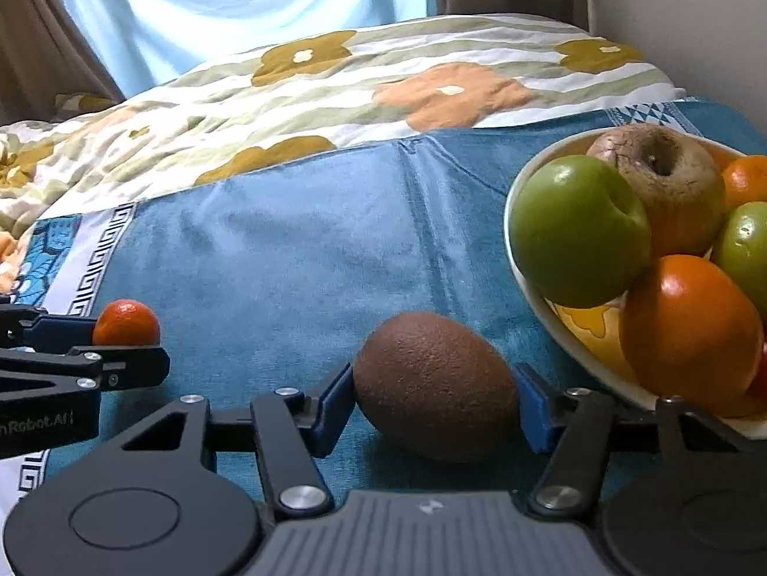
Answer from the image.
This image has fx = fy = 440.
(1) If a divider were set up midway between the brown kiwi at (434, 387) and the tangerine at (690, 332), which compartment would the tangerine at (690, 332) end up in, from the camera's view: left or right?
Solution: right
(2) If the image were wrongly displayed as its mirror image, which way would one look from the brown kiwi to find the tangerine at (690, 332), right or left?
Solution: left
